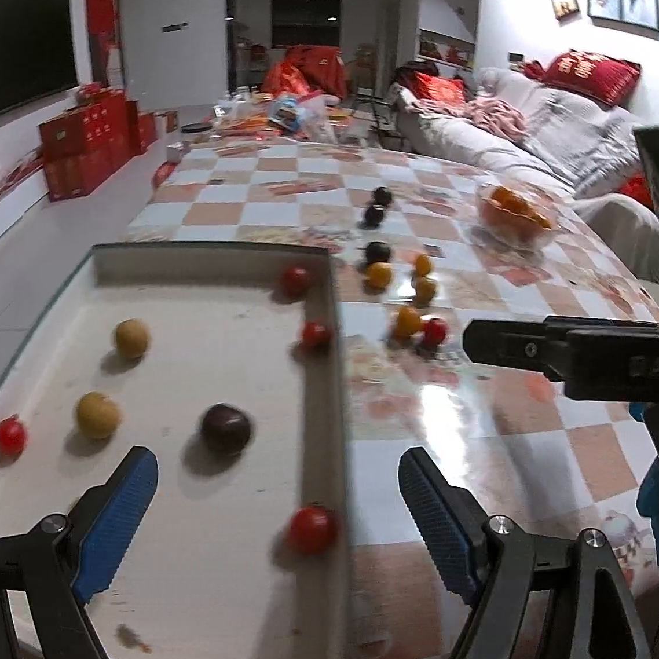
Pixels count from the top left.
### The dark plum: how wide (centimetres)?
3 centimeters

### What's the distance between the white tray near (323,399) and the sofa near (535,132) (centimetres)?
223 centimeters

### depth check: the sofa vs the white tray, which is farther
the sofa

